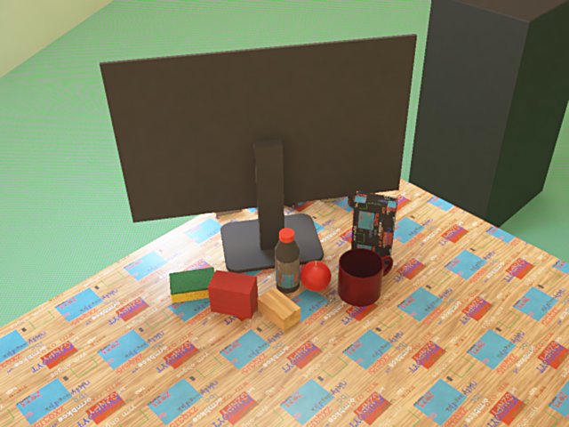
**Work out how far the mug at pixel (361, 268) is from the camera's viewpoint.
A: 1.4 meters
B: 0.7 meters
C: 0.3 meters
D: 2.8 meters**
A

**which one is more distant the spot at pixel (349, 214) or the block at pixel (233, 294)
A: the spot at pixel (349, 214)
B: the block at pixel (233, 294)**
A

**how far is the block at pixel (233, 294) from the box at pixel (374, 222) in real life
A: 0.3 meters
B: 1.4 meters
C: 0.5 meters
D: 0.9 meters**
A

